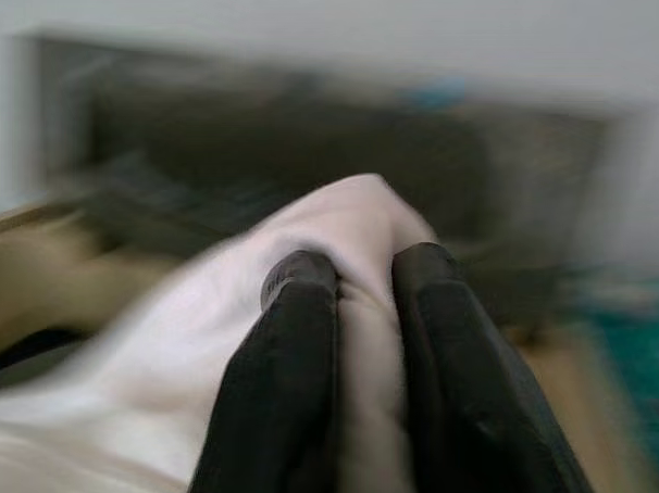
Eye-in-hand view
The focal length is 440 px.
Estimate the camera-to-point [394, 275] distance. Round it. About 8 centimeters
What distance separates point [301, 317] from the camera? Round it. About 7 centimeters
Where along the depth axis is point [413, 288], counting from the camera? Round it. About 7 centimeters
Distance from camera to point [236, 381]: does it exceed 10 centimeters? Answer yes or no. No
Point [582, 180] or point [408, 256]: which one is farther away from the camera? Point [582, 180]
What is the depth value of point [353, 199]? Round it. About 10 centimeters
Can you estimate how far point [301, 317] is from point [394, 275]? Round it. About 2 centimeters
